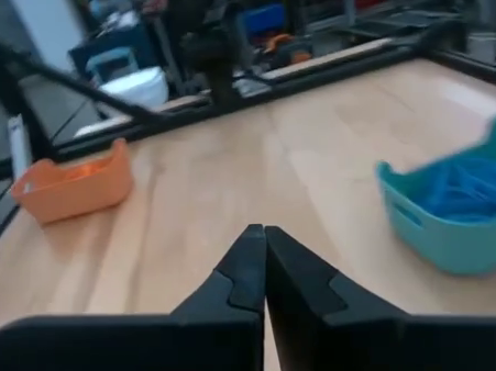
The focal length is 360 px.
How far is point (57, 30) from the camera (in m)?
3.72
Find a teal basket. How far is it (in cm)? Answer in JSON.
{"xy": [469, 248], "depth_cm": 23.3}
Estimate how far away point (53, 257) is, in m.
0.42
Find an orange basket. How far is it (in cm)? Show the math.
Pixel: (58, 192)
Opposite edges: (15, 199), (130, 169)
Apparent span = sqrt((130 - 15)^2 + (199 - 169)^2) = 119 px
Physical span ≈ 14.9 cm
Distance = focal length * physical span / apparent span = 360 * 14.9 / 119 = 45.1 cm
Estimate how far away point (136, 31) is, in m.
2.46
